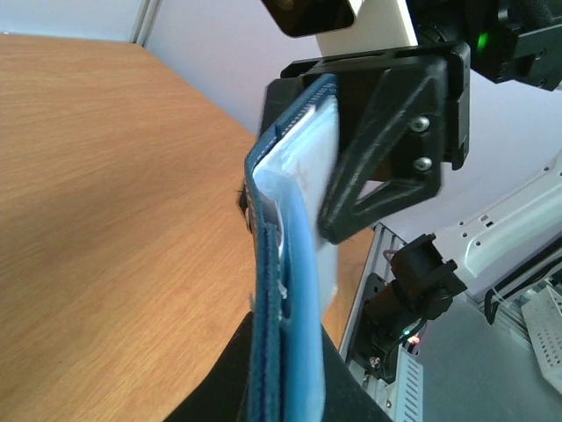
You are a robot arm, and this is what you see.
Estimate the true distance between the spot at (57, 343) and the spot at (511, 361).
[a] 23 centimeters
[b] 41 centimeters
[c] 74 centimeters
[d] 13 centimeters
c
What's the distance from my viewpoint to the spot at (245, 127)?
[a] 119 centimeters
[b] 80 centimeters
[c] 36 centimeters
[d] 54 centimeters
b
From the camera, how far is the spot at (34, 247)?
[a] 32 centimeters
[b] 47 centimeters
[c] 68 centimeters
[d] 22 centimeters
a
Tell me the distance between the spot at (34, 247) and the spot at (245, 127).
[a] 37 centimeters
[b] 55 centimeters
b
